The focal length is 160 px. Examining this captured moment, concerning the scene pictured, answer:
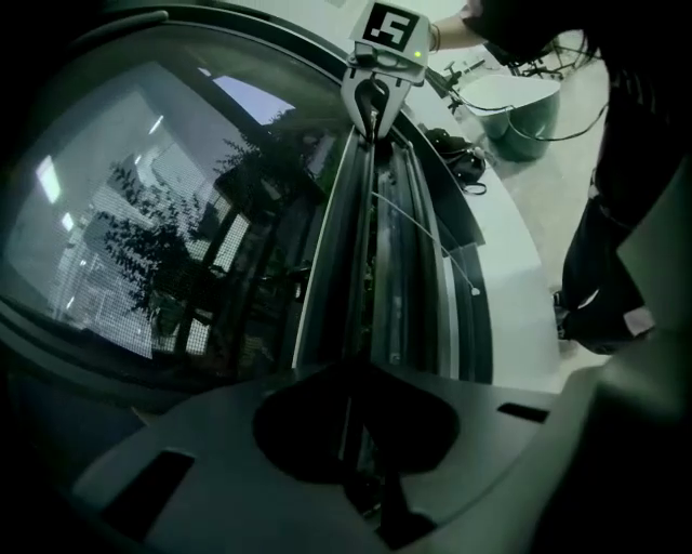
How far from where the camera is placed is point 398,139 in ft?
1.087

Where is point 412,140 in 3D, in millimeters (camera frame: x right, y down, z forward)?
(189, -400, 372)

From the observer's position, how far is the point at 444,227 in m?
0.653

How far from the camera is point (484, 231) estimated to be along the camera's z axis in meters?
0.729

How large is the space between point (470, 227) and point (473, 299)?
1.085ft

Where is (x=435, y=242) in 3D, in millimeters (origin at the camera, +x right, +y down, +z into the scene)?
(136, -54, 231)

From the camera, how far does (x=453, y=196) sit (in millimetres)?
514

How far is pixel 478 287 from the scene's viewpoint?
0.646 m

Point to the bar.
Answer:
(351, 239)

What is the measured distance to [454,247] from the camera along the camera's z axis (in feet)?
2.443

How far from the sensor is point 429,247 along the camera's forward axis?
0.229 m

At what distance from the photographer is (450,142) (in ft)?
2.235
